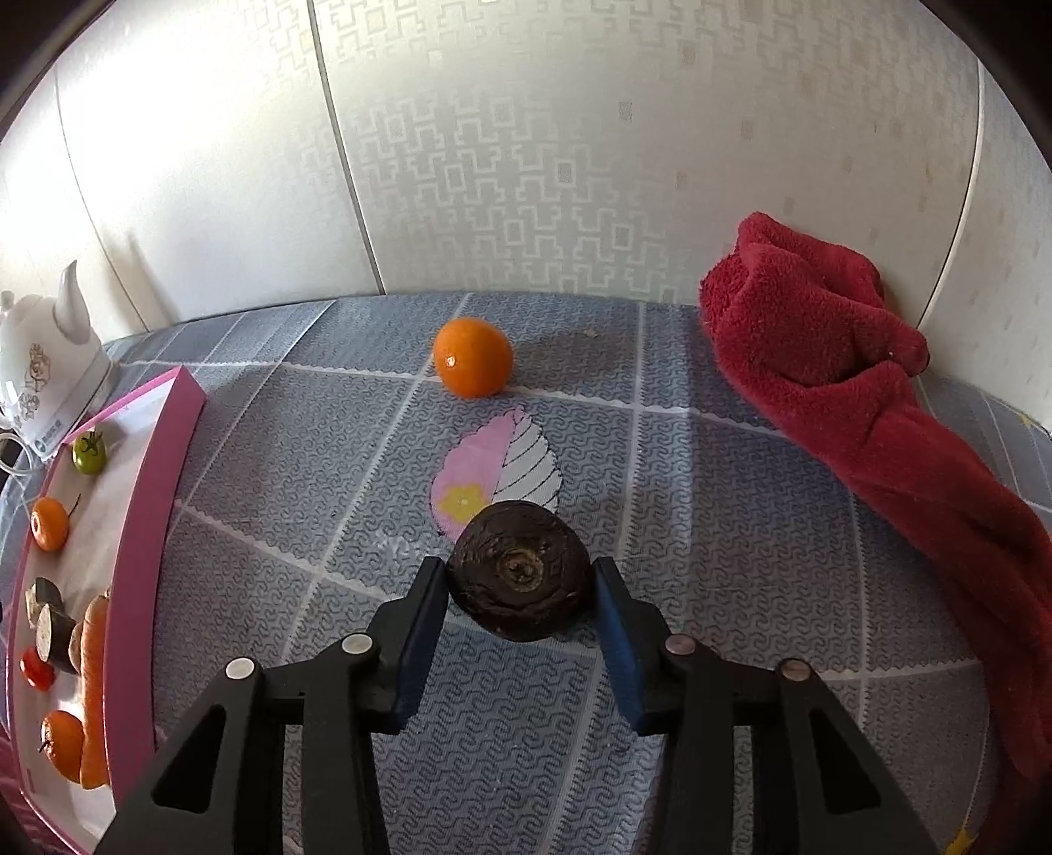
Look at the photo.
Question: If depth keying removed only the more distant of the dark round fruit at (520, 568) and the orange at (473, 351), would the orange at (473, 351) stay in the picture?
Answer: no

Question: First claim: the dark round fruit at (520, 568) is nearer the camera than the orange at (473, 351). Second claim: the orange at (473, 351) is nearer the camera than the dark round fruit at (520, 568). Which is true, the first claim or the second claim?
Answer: the first claim

